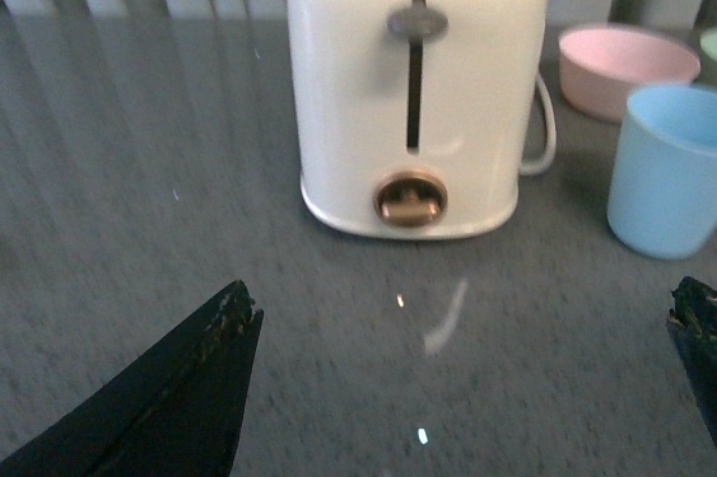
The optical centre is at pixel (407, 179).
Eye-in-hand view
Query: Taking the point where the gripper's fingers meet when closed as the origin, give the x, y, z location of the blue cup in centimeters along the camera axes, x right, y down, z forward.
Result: 12.4, -1.8, 16.3
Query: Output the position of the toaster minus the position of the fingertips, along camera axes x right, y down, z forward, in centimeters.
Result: -0.5, -8.1, 8.7
